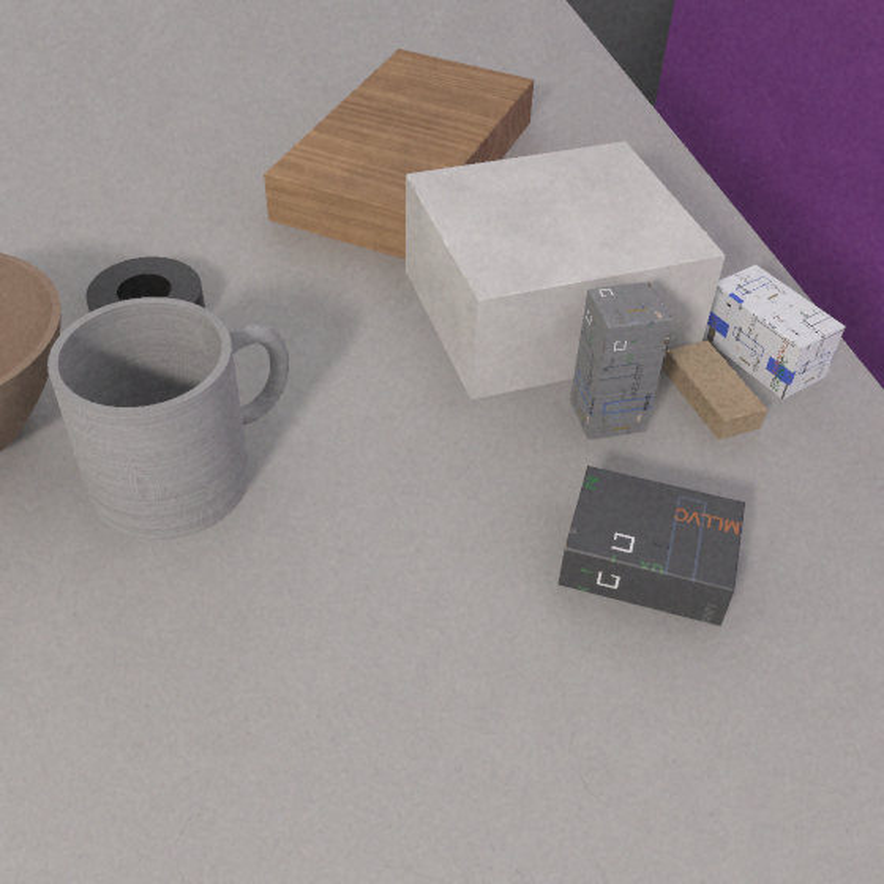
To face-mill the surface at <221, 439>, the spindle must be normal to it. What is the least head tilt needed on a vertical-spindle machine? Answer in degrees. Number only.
90
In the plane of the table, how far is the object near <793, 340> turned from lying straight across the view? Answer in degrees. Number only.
56
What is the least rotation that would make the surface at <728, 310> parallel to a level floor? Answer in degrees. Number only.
90
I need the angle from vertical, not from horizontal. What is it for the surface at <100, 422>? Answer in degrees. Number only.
0
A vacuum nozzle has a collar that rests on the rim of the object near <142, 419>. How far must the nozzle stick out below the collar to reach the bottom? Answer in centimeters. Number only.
8.4
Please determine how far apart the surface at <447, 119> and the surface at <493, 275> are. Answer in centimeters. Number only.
23.6
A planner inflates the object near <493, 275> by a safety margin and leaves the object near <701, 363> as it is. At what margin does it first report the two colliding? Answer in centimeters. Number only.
0.6
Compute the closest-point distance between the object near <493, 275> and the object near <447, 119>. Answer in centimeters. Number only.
0.4
